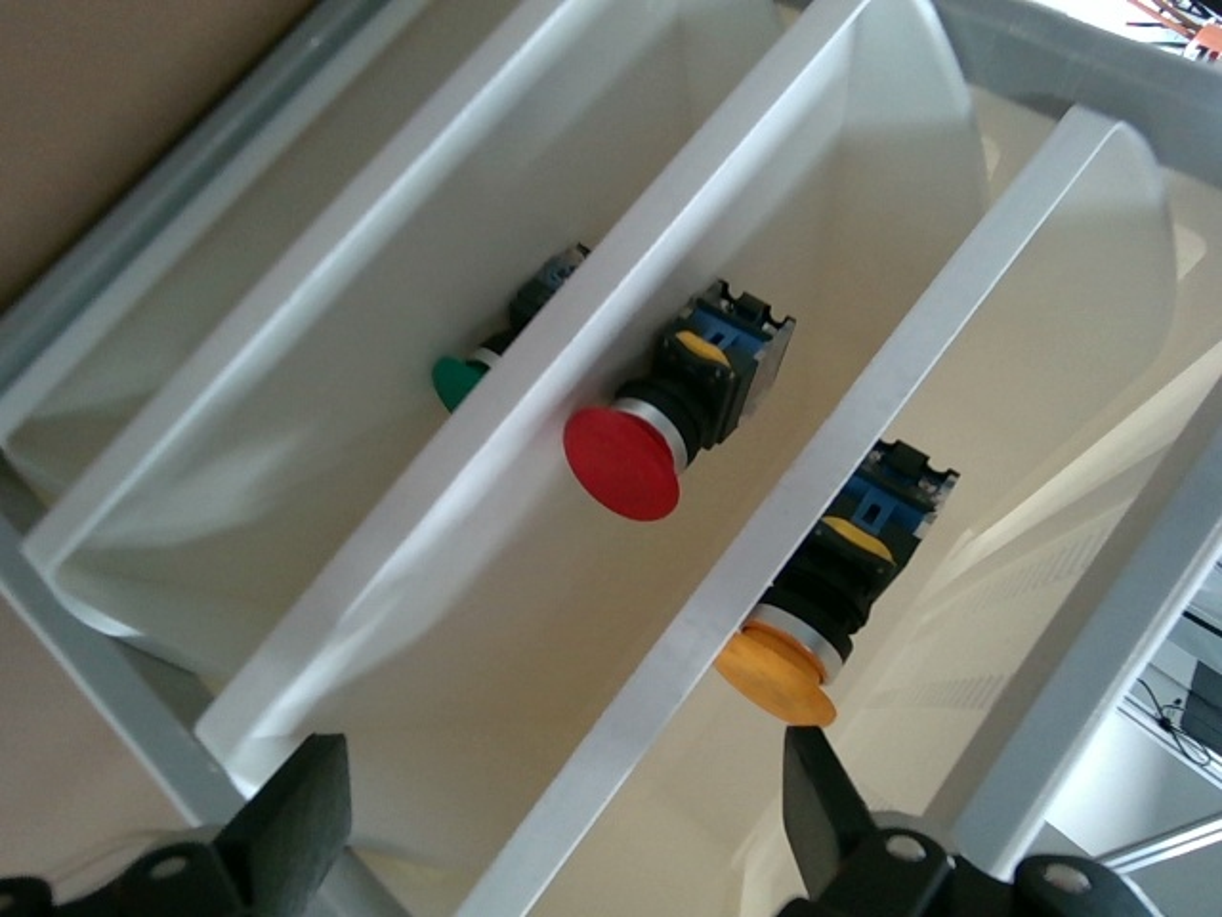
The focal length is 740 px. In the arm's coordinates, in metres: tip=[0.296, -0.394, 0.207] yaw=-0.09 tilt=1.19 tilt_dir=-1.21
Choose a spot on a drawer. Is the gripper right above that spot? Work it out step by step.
Drawer: at (898, 404)
Going straight down, the gripper lands at: (224, 415)
Error right in the picture ~ 0.103 m
Error up in the picture ~ 0.029 m
Picture right, in the arm's axes = (cos(yaw), sin(yaw)) = (cos(-0.09), sin(-0.09)) = (0.996, -0.090)
Picture up, in the arm's axes = (-sin(yaw), cos(yaw)) = (0.090, 0.996)
Move = error right * picture right + error up * picture up = 0.103 * (0.996, -0.090) + 0.029 * (0.090, 0.996) = (0.105, 0.020) m
New position = tip + move = (0.296, -0.394) + (0.105, 0.020) = (0.401, -0.374) m
Length of the move = sqrt(0.105**2 + 0.020**2) = 0.107 m
Lined up (within 0.02 m)? 0.107 >= 0.02, so no
